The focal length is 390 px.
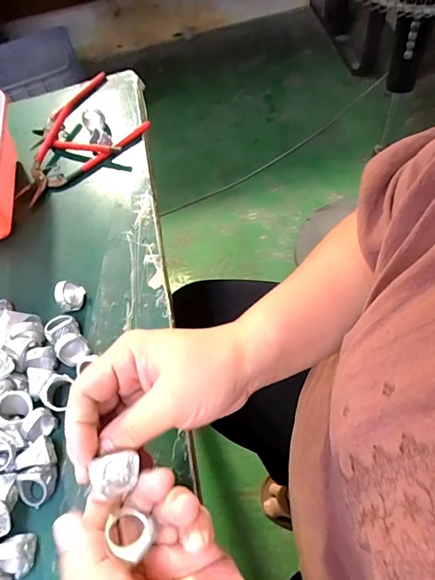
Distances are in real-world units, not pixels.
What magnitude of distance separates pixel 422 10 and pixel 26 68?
1.923 m

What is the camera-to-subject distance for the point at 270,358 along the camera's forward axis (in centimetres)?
24.3

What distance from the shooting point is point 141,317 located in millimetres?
346

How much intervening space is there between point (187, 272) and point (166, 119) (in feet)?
2.735

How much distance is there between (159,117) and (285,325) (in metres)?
1.674

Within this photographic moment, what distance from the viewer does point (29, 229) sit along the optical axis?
1.371ft

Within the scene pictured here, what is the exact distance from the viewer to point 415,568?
16.7 cm

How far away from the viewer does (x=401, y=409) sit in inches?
7.45

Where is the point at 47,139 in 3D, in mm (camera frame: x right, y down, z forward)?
(-204, -181, 464)

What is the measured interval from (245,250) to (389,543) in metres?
1.164

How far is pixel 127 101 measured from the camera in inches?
20.74

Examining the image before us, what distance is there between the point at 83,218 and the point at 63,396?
19.1 cm

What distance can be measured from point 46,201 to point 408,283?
38.2cm

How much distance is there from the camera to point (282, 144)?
1570 mm

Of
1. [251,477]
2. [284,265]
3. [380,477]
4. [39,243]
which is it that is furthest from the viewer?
[284,265]

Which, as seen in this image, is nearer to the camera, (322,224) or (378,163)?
(378,163)

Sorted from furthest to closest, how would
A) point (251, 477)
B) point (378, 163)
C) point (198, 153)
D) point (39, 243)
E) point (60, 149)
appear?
point (198, 153) → point (251, 477) → point (60, 149) → point (39, 243) → point (378, 163)

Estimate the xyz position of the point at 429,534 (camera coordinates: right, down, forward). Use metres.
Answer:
(0.089, 0.102, 0.166)

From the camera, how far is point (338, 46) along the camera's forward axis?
1696 millimetres

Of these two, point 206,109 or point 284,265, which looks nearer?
point 284,265

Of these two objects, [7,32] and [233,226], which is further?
[7,32]

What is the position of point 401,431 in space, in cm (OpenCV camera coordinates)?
(8.8, 6.8, 18.8)

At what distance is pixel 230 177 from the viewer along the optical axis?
1.576m
